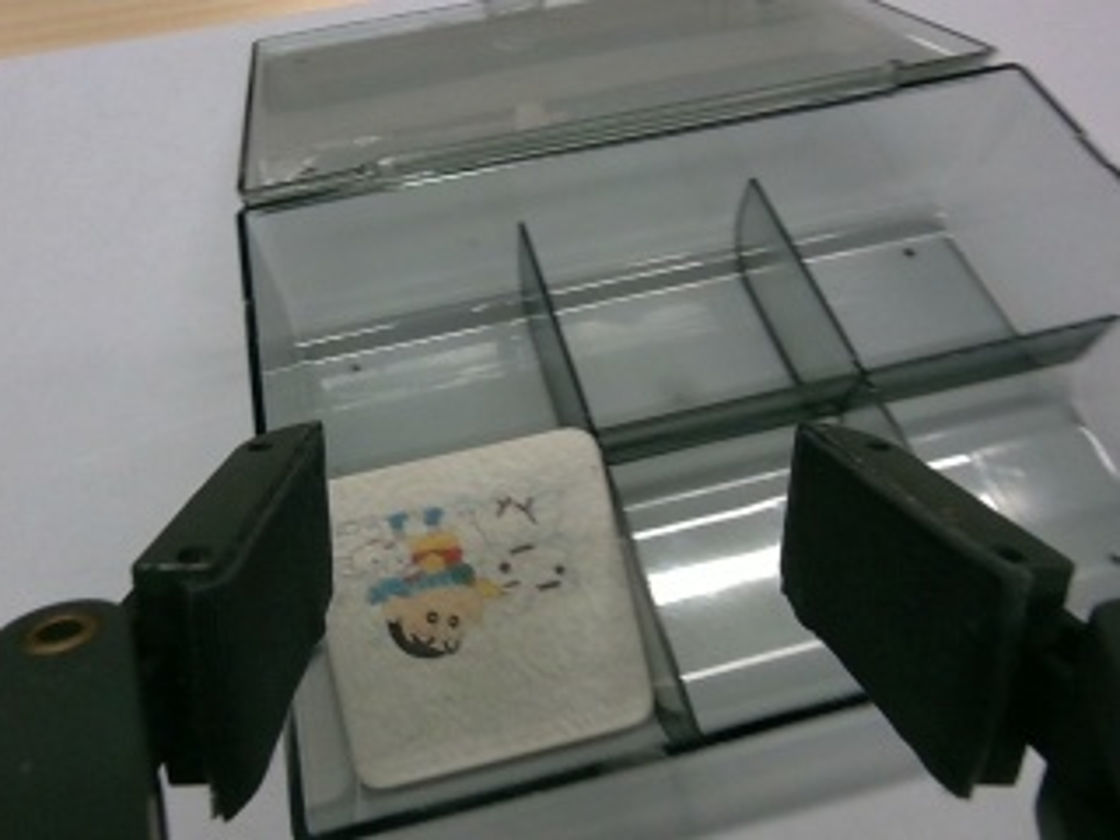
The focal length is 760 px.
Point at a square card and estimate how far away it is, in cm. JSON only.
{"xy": [491, 614], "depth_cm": 14.5}
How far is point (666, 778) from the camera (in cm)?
14.6
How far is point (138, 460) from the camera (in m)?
0.182
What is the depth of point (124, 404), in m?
0.190
